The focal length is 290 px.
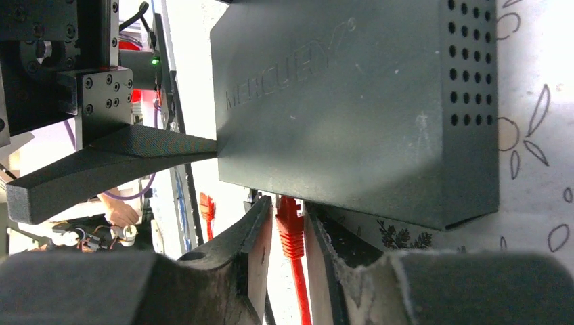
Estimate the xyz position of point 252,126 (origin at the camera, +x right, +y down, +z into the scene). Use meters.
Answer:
(-0.018, -0.020, 0.145)

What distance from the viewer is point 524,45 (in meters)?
0.069

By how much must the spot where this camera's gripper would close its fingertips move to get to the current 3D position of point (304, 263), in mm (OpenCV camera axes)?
(9, 35, 10)

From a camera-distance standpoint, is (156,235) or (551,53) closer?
(551,53)

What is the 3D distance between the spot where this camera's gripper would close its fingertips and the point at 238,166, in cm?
3.7

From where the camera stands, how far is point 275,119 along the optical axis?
0.125 m

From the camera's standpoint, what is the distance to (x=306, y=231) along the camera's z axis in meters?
0.133

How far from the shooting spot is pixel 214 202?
0.309m

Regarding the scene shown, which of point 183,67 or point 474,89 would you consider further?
point 183,67

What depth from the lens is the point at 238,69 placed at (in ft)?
0.510

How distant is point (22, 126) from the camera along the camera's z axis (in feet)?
0.479

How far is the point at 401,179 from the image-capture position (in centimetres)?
7.2

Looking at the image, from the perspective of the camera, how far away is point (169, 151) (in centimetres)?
18.1

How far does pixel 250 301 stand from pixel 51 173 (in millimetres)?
124

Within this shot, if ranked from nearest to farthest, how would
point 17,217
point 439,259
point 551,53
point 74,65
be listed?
point 439,259, point 551,53, point 17,217, point 74,65

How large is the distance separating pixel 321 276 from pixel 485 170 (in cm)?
4.9

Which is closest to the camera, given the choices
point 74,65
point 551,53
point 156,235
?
point 551,53

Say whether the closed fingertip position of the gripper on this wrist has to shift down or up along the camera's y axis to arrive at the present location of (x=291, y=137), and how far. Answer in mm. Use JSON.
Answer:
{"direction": "up", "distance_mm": 29}

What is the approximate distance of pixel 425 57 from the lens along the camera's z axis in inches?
2.52

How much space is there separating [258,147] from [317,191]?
5.0 centimetres

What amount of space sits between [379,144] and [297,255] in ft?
0.282

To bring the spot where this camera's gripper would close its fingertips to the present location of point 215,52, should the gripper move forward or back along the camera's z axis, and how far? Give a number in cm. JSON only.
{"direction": "forward", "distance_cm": 3.5}

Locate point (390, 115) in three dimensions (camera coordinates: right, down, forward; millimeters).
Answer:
(25, -13, 73)

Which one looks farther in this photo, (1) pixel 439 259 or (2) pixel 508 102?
(2) pixel 508 102

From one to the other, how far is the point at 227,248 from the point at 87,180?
0.363 ft

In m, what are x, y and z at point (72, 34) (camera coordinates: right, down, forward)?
(-0.107, -0.064, 0.142)

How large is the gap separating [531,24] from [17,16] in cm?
17.1
